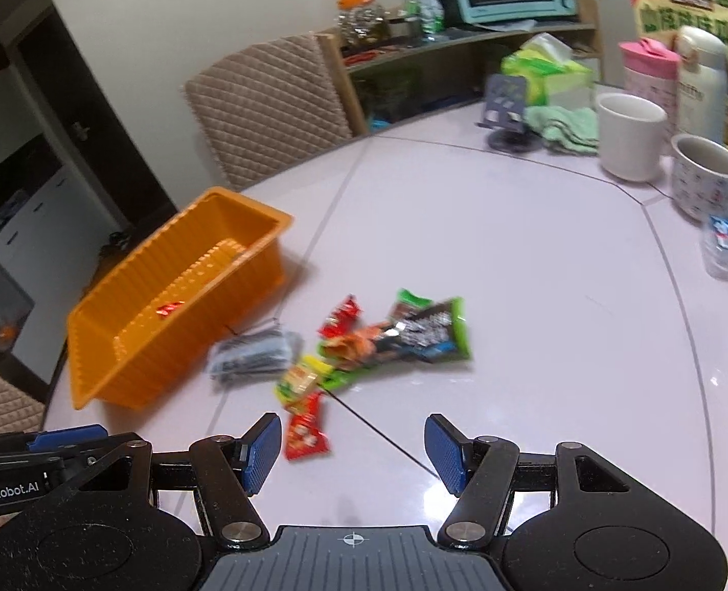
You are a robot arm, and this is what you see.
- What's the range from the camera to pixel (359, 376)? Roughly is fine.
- 29 cm
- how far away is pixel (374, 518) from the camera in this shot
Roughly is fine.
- 21 cm
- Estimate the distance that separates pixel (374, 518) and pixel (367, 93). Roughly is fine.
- 135 cm
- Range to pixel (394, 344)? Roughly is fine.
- 26 cm
